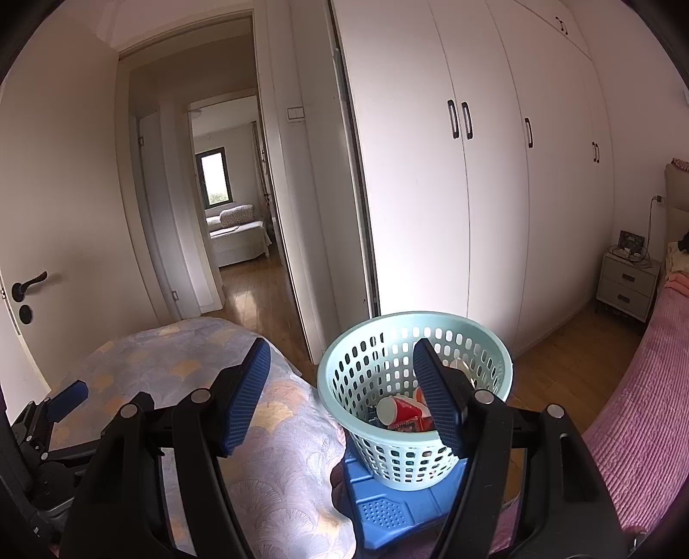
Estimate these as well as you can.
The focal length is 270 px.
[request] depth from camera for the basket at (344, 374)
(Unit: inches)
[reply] 15.2 in
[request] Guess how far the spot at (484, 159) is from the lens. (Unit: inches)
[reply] 27.8 in
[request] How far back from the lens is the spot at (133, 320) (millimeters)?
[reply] 896 mm
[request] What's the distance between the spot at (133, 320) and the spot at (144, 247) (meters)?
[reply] 0.440 m
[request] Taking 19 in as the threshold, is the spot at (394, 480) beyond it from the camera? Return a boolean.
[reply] False
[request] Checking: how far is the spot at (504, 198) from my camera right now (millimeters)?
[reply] 777 mm
